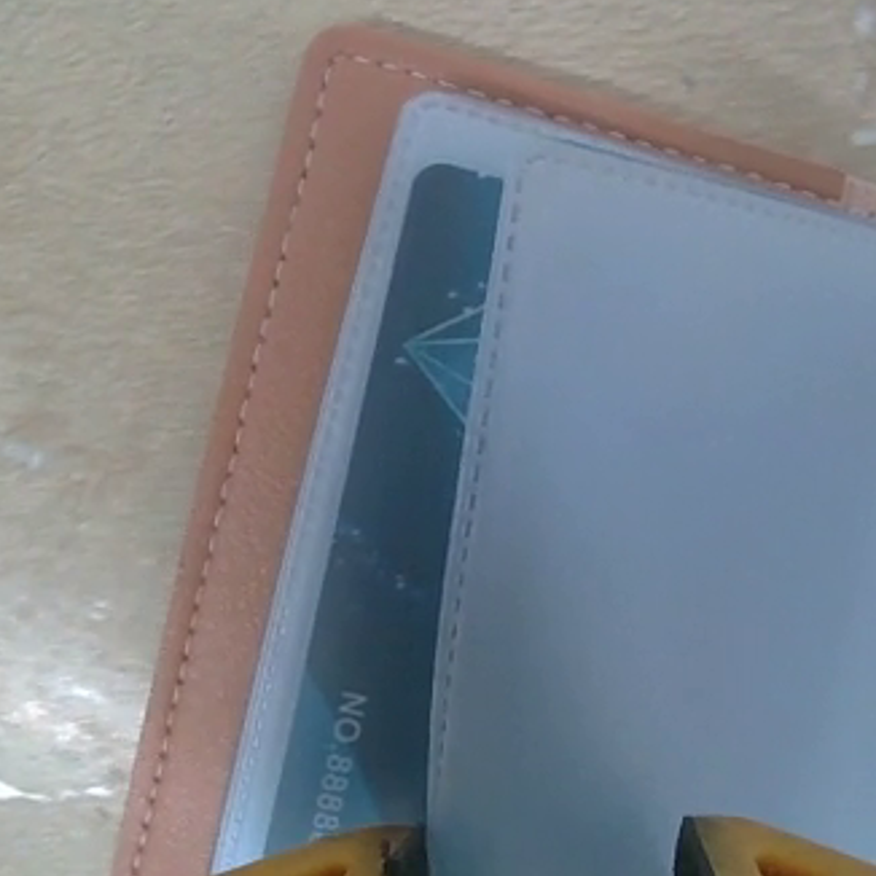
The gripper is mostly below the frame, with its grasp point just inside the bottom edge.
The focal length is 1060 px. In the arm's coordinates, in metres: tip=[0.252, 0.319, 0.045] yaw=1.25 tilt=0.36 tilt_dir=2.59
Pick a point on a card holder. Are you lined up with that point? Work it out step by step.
Card holder: at (245, 468)
Spot straight below the gripper: (538, 768)
Offset right in the image ≈ -0.031 m
Offset up in the image ≈ 0.034 m
Image right, in the arm's axes = (cos(yaw), sin(yaw)) = (cos(1.25), sin(1.25)) = (0.315, 0.949)
Image up, in the arm's axes = (-sin(yaw), cos(yaw)) = (-0.949, 0.315)
Move = offset right × image right + offset up × image up = -0.031 × (0.315, 0.949) + 0.034 × (-0.949, 0.315) = (-0.042, -0.019) m
Goal = tip + move = (0.252, 0.319) + (-0.042, -0.019) = (0.210, 0.300) m
Length of the move = √((-0.042)² + (-0.019)²) = 0.046 m
Lined up (within 0.02 m)? 0.046 ≥ 0.02, so no
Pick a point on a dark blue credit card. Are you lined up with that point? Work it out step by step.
Dark blue credit card: at (380, 562)
Spot straight below the gripper: (538, 768)
Offset right in the image ≈ -0.017 m
Offset up in the image ≈ 0.023 m
Image right, in the arm's axes = (cos(yaw), sin(yaw)) = (cos(1.25), sin(1.25)) = (0.315, 0.949)
Image up, in the arm's axes = (-sin(yaw), cos(yaw)) = (-0.949, 0.315)
Move = offset right × image right + offset up × image up = -0.017 × (0.315, 0.949) + 0.023 × (-0.949, 0.315) = (-0.027, -0.009) m
Goal = tip + move = (0.252, 0.319) + (-0.027, -0.009) = (0.225, 0.310) m
Length of the move = √((-0.027)² + (-0.009)²) = 0.028 m
Lined up (within 0.02 m)? 0.028 ≥ 0.02, so no
